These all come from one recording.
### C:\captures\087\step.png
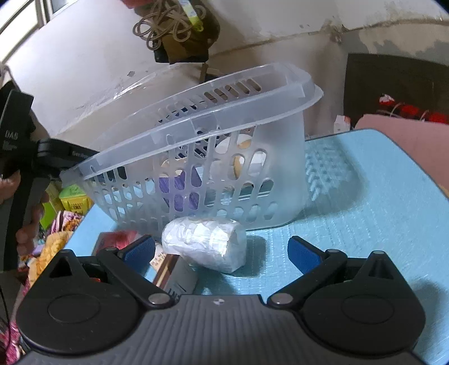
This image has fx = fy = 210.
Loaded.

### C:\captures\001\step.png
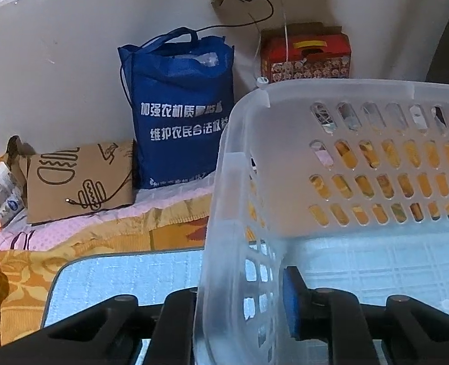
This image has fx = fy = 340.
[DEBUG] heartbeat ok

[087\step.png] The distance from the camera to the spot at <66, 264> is 69 millimetres.
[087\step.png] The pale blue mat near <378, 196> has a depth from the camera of 169 millimetres.
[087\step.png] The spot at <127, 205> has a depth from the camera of 209 millimetres.
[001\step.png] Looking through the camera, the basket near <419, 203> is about 213 millimetres away.
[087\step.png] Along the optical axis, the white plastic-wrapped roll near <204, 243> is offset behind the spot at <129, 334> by 115 millimetres.
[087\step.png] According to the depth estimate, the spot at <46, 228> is 840 millimetres from the camera.
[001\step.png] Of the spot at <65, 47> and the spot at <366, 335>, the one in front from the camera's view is the spot at <366, 335>.
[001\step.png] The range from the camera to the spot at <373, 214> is 223 millimetres.
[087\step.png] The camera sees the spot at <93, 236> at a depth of 298 millimetres.
